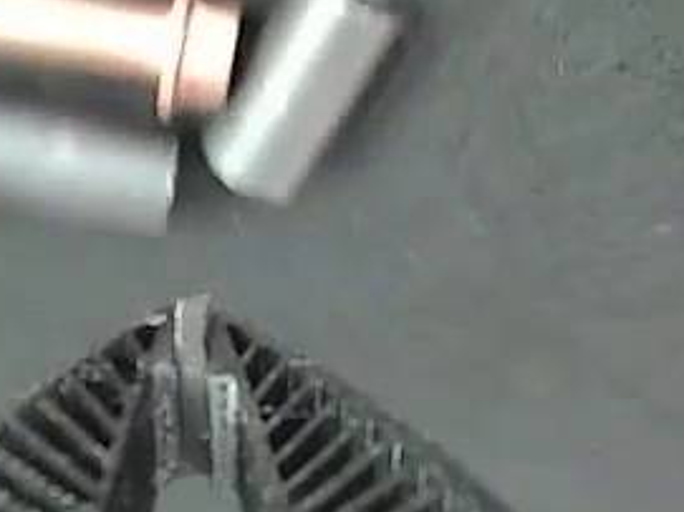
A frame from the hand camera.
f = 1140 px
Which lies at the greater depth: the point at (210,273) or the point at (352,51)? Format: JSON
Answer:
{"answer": "point at (210,273)"}
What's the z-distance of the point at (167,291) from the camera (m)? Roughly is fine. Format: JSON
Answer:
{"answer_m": 0.20}
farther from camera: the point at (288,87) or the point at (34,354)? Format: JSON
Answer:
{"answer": "point at (34,354)"}
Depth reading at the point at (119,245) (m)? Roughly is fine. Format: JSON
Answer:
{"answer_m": 0.19}
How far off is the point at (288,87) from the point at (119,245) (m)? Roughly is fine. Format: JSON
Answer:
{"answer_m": 0.05}
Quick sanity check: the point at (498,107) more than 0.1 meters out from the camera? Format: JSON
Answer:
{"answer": true}
